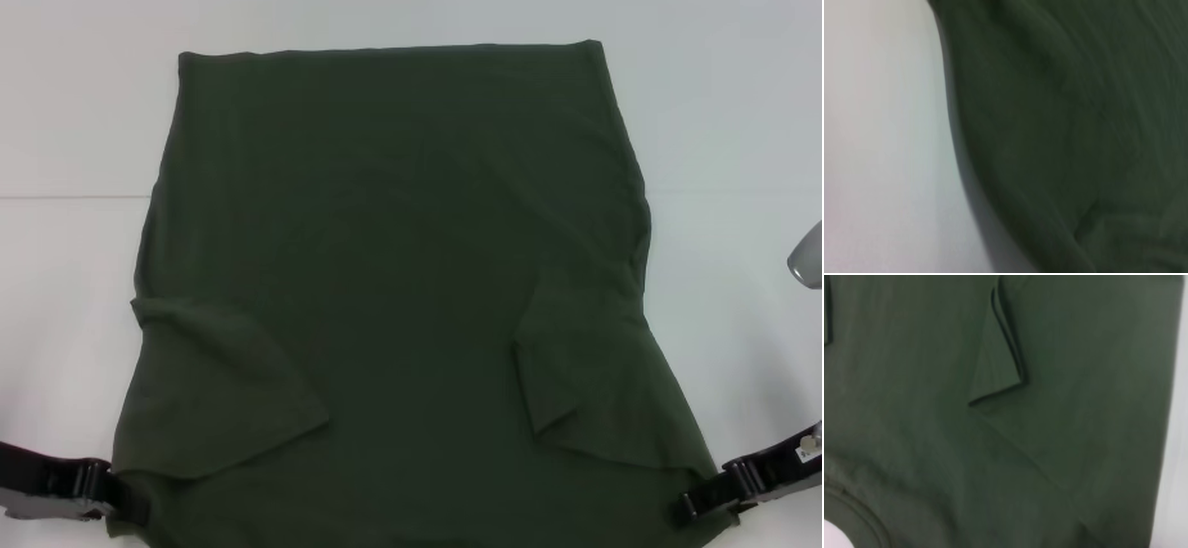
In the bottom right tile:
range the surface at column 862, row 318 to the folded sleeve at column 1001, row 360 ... 15.3 centimeters
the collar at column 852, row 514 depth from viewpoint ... 26.5 centimeters
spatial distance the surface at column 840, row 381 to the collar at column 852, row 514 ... 11.4 centimeters
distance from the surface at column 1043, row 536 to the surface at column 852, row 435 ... 17.5 centimeters
